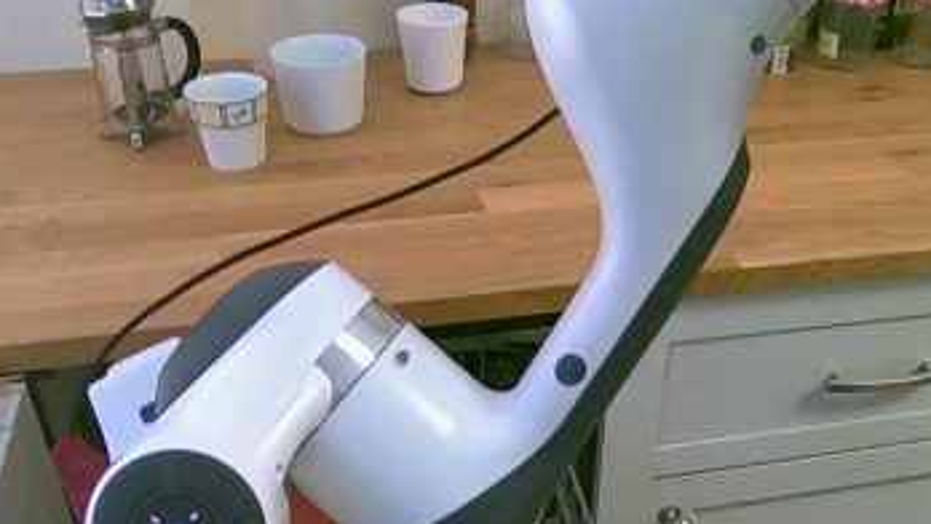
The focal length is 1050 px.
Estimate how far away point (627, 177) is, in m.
0.418
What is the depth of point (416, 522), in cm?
47.6
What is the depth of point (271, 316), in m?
0.462
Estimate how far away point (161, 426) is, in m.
0.434
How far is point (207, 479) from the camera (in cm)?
42.0
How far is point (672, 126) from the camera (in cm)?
40.6
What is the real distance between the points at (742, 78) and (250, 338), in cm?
23.0
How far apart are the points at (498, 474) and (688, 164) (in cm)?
15.8
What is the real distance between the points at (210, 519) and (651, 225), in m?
0.214
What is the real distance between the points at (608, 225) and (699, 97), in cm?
6.3
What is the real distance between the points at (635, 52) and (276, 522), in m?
0.235
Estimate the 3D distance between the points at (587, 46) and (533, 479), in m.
0.187
